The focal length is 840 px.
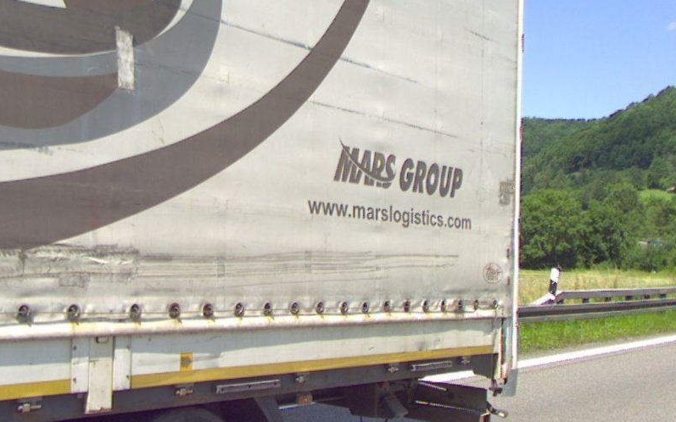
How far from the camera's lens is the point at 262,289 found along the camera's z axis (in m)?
3.92

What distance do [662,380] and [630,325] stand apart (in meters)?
7.18

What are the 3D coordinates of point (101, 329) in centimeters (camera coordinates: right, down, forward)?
(-91, 44, 316)

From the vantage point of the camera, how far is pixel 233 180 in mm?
3792

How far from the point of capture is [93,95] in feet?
10.3

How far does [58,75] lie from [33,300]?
81cm

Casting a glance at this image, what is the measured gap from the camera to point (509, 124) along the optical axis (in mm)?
5868

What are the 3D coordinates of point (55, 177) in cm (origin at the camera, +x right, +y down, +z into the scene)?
(-105, -13, 303)

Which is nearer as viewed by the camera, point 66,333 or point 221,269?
point 66,333

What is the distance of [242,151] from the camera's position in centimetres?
383

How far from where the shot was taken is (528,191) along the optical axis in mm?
6130

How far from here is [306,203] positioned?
4204 millimetres

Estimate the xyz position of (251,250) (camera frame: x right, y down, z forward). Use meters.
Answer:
(-0.40, 0.17, 3.88)

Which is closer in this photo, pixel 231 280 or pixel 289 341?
pixel 231 280

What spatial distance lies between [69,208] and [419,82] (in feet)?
8.28

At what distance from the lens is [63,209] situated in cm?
304

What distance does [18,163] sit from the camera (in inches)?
115

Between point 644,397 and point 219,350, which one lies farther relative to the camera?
point 644,397

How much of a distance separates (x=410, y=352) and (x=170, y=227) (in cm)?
197

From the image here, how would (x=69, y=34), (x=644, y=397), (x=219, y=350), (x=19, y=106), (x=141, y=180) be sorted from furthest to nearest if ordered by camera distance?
(x=644, y=397) → (x=219, y=350) → (x=141, y=180) → (x=69, y=34) → (x=19, y=106)

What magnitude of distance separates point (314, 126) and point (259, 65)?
1.52ft

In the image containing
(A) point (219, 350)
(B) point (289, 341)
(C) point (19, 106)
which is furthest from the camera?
(B) point (289, 341)

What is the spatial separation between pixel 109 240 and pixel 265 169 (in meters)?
0.98
